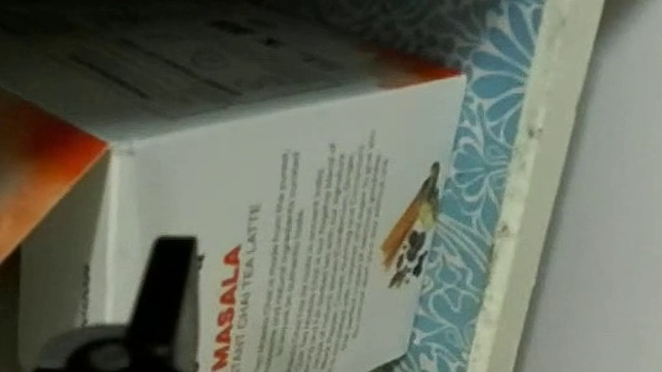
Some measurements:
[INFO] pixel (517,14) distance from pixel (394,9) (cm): 4.1
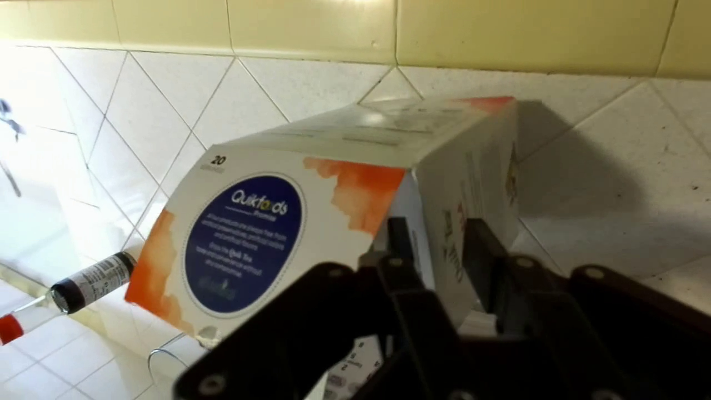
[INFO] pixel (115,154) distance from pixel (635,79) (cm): 54.3
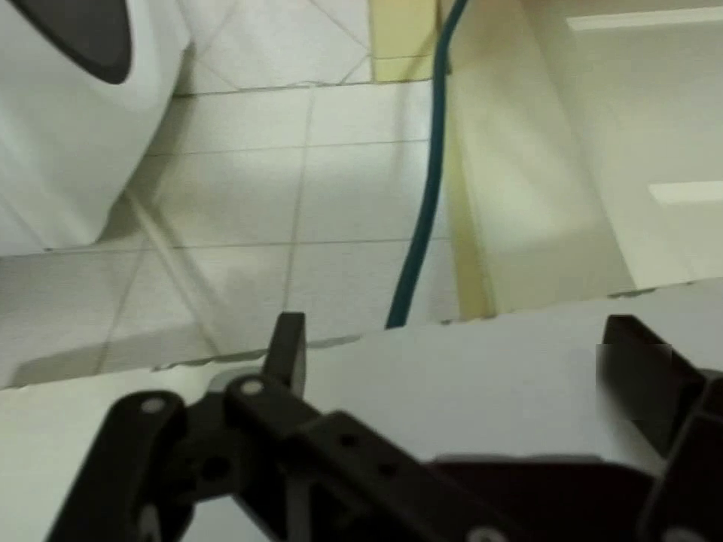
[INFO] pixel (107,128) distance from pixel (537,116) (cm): 33.4
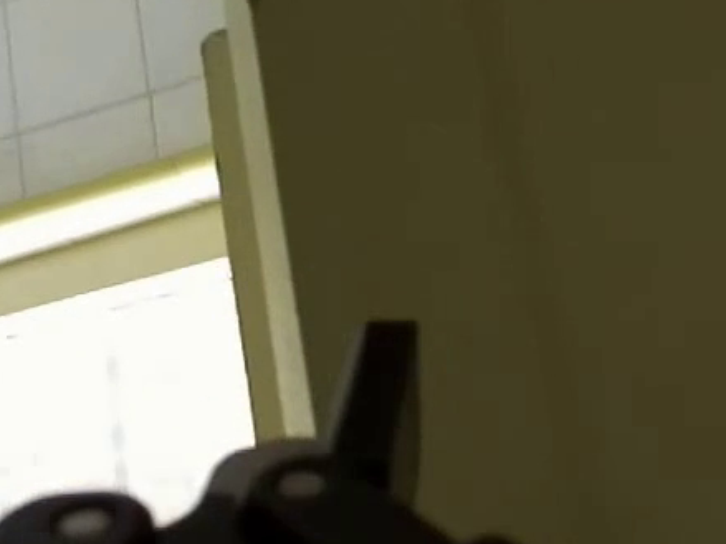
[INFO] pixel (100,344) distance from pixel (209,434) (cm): 11.5
